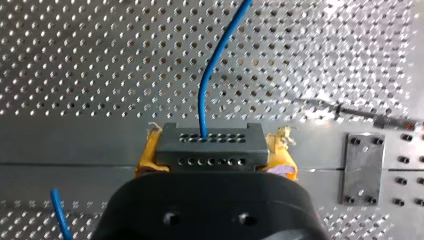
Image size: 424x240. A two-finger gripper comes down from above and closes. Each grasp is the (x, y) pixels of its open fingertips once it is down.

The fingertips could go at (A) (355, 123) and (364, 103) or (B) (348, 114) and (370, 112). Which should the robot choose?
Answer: A

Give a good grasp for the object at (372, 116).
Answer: [[365, 126], [373, 104]]

